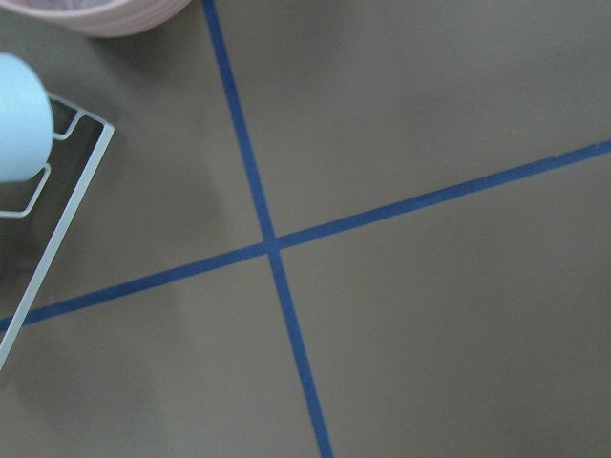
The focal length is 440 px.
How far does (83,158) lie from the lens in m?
0.354

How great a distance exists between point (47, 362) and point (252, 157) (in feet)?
0.759

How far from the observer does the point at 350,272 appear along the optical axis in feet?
1.151

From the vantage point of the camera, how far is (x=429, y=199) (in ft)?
1.153

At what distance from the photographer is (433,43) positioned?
35.5 centimetres

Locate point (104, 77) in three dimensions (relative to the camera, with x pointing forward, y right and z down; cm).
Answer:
(35.9, -16.3, -12.5)

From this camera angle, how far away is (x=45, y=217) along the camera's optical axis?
0.355 m

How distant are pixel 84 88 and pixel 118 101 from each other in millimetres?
31

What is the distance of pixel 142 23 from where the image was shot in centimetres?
30.0

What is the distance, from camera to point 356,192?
353mm

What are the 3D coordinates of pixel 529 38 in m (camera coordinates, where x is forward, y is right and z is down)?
(0.353, 0.178, -0.154)

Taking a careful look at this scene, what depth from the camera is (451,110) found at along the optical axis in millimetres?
353

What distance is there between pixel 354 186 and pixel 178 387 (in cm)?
21.2

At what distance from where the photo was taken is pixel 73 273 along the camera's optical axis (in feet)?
1.166

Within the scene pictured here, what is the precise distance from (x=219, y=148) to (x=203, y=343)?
156mm

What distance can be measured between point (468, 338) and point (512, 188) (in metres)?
0.123

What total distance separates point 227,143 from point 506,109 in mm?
223

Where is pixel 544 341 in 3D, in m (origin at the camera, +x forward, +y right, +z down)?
(0.346, 0.186, 0.086)
